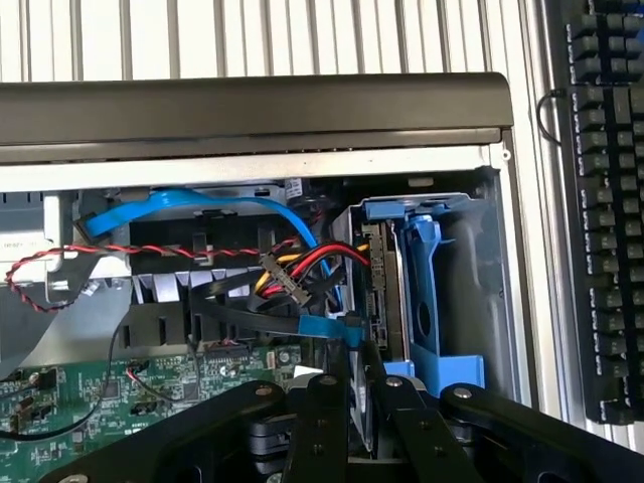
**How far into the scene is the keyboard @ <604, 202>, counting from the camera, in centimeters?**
The camera sees the keyboard @ <604, 202> at a depth of 33.1 cm.

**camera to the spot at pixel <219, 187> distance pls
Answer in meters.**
The distance between the lens and the spot at pixel <219, 187> is 0.185 m.

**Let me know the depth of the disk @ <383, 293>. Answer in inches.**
The z-distance from the camera to the disk @ <383, 293> is 7.4 in.

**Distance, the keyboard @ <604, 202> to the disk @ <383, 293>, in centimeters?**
Between the keyboard @ <604, 202> and the disk @ <383, 293>, the distance is 26.0 cm.

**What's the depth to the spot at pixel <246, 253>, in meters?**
In this image, the depth of the spot at pixel <246, 253> is roughly 0.223 m.

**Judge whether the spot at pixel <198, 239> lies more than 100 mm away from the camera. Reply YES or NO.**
YES.

